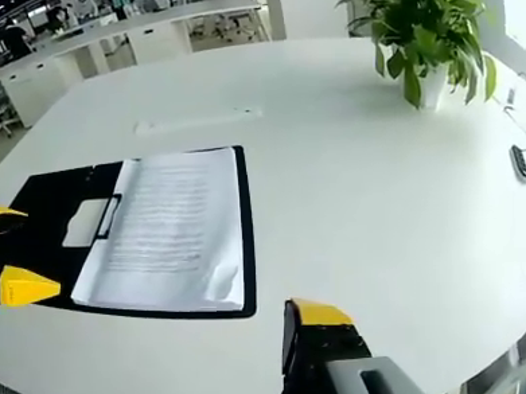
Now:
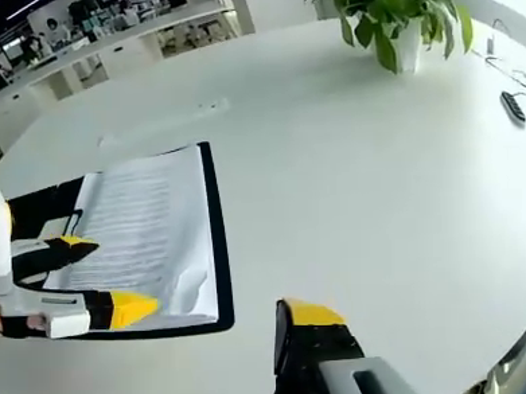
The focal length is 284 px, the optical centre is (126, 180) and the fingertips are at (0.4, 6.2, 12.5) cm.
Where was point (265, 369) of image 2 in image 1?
[275, 363]
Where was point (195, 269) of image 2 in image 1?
[229, 263]
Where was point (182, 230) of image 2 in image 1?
[217, 226]
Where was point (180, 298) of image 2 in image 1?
[215, 286]
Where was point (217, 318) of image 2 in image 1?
[242, 306]
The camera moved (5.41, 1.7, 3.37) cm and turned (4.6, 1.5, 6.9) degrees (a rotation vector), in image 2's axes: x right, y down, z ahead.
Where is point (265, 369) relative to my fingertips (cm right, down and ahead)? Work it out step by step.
Same point in image 1: (275, 363)
Lens distortion: too large to triangulate
Depth: about 17.0 cm
Right of the camera: about 11.2 cm
Down from the camera: about 15.1 cm
Offset = (right, down, depth) - fingertips = (11.2, 15.1, 17.0) - (0.4, 6.2, 12.5) = (10.8, 8.9, 4.5) cm
Would the fingertips close on that exact spot? no
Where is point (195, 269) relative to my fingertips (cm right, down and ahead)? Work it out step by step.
Same point in image 1: (229, 263)
Lens distortion: too large to triangulate
Depth: about 26.6 cm
Right of the camera: about 6.9 cm
Down from the camera: about 8.8 cm
Offset = (right, down, depth) - fingertips = (6.9, 8.8, 26.6) - (0.4, 6.2, 12.5) = (6.5, 2.6, 14.1) cm
Would the fingertips close on that exact spot? no
